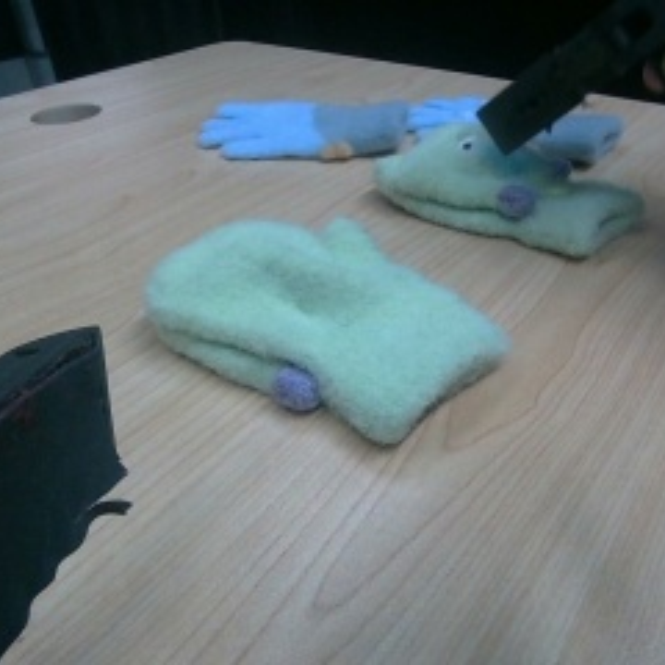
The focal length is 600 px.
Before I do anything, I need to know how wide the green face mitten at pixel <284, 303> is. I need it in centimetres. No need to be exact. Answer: Roughly 11cm.
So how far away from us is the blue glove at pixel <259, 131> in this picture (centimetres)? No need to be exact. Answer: 37cm or so.
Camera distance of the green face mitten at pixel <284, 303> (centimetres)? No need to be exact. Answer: That's 20cm.
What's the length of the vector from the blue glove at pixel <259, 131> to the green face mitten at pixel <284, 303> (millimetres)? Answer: Estimated: 210mm.
